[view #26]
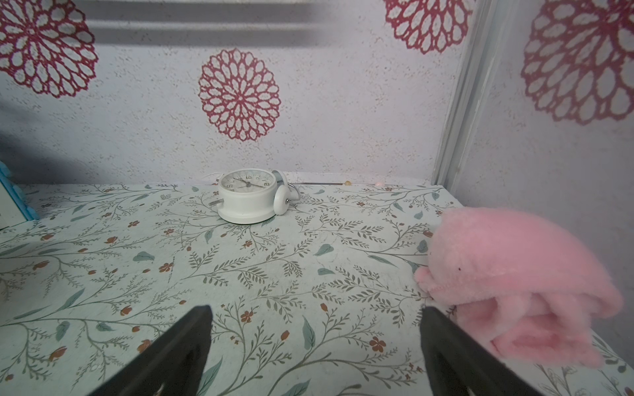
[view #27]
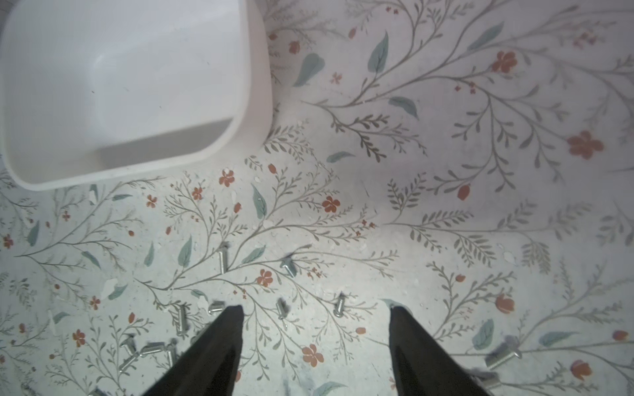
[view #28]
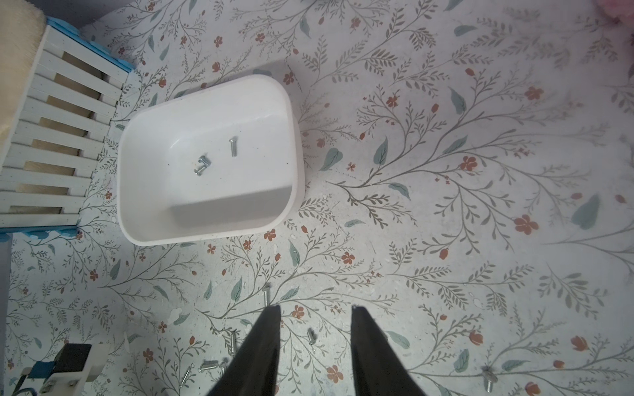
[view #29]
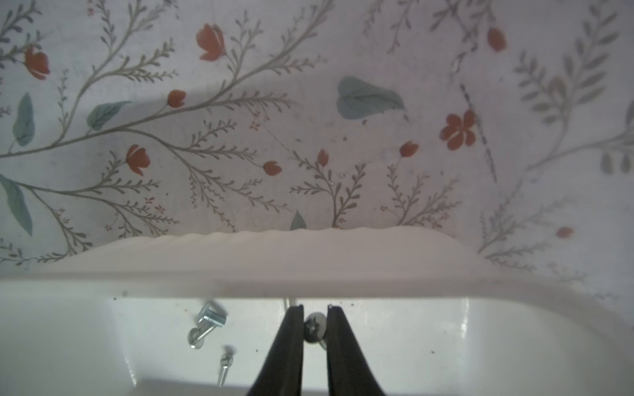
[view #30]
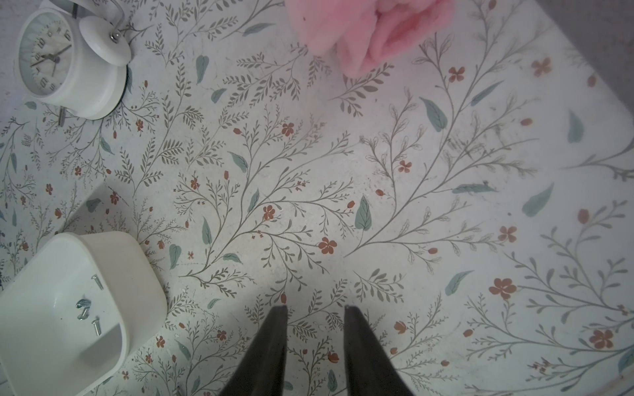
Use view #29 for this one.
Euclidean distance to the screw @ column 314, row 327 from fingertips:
0.3 centimetres
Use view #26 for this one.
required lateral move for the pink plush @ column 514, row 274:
Right
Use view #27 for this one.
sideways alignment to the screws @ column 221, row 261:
8.9 centimetres left
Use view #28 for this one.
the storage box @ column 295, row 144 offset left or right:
2.1 centimetres left
